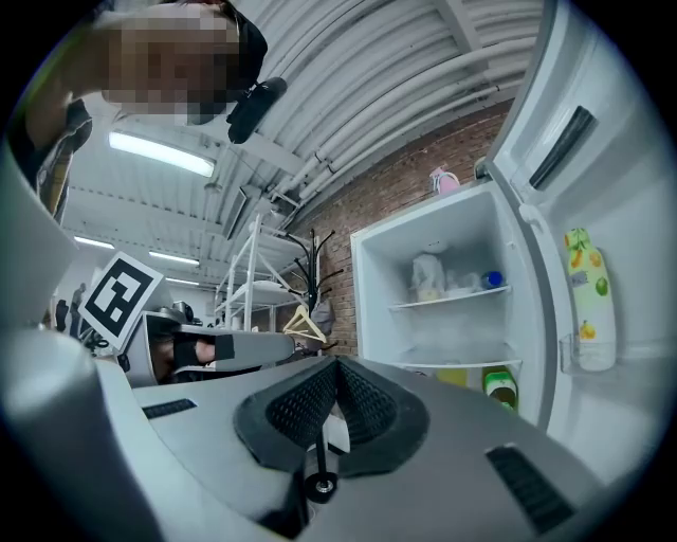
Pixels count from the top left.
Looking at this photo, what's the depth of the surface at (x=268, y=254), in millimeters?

1643mm

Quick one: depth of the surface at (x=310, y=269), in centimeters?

94.8cm

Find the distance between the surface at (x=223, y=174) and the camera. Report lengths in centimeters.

172.1cm

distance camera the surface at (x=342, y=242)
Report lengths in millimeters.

1515mm

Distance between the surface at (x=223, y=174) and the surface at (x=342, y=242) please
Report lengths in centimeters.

196.4cm

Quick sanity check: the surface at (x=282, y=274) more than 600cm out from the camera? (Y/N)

N

